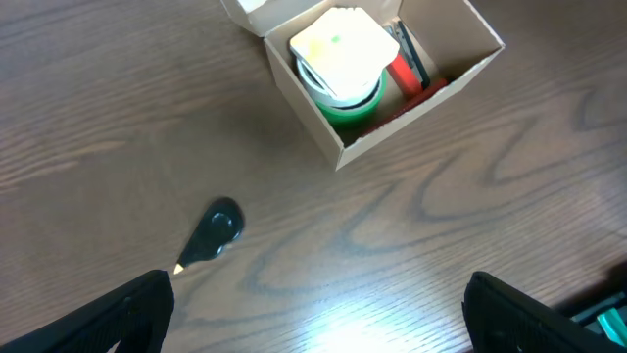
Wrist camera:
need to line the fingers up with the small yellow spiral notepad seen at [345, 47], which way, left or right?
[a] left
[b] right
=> b
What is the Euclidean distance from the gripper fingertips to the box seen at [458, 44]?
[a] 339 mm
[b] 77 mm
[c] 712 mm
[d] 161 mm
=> a
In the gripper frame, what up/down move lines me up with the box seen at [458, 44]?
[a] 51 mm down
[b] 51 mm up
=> b
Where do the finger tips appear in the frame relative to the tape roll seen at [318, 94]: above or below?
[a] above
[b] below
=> b
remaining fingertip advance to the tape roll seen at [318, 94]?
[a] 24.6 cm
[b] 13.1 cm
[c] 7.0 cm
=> a
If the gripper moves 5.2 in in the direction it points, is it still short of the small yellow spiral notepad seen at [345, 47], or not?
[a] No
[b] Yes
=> b
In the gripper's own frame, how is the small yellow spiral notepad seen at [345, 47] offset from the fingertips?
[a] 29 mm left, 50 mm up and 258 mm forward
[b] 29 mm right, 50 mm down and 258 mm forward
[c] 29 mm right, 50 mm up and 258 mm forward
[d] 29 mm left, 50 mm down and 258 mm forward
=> c
